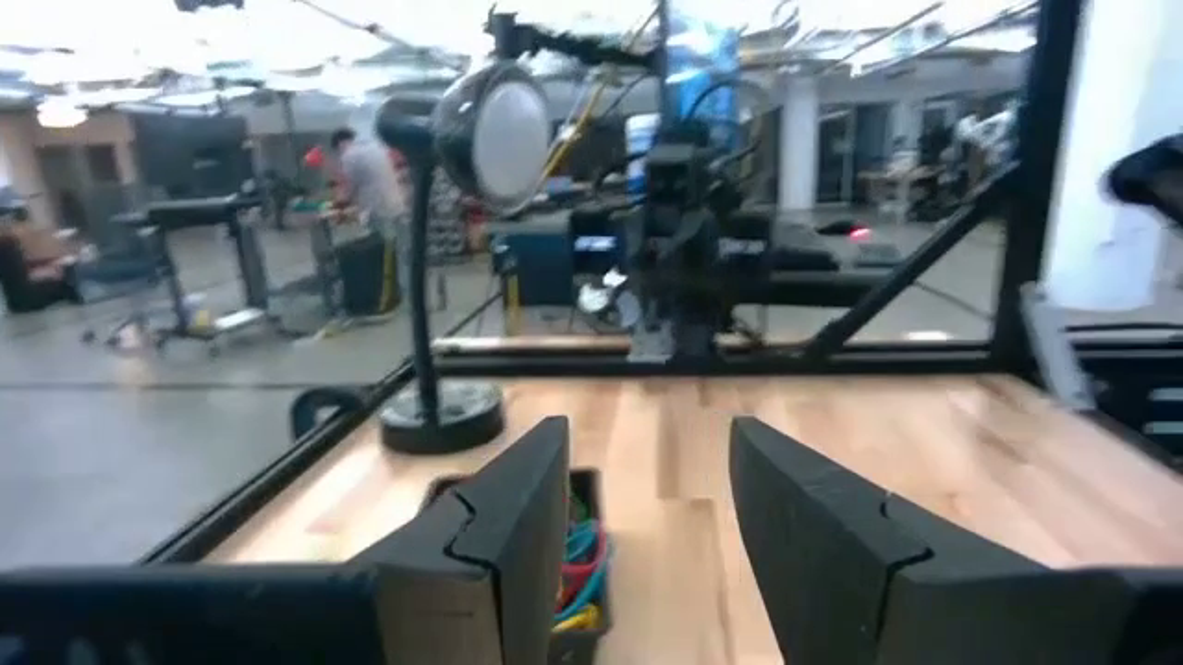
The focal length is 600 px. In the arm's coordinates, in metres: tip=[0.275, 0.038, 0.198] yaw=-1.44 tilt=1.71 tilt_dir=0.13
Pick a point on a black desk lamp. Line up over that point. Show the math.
Black desk lamp: at (477, 132)
Spot straight below the gripper: below the picture
Error right in the picture ≈ -0.105 m
Error up in the picture ≈ 0.399 m
Picture right, in the arm's axes = (cos(yaw), sin(yaw)) = (cos(-1.44), sin(-1.44)) = (0.130, -0.991)
Picture up, in the arm's axes = (-sin(yaw), cos(yaw)) = (0.991, 0.130)
Move = error right × picture right + error up × picture up = -0.105 × (0.130, -0.991) + 0.399 × (0.991, 0.130) = (0.382, 0.156) m
Target = tip + move = (0.275, 0.038) + (0.382, 0.156) = (0.657, 0.194) m
Distance to move = √(0.382² + 0.156²) = 0.413 m
Lined up before the move (within 0.02 m)? 0.413 ≥ 0.02, so no
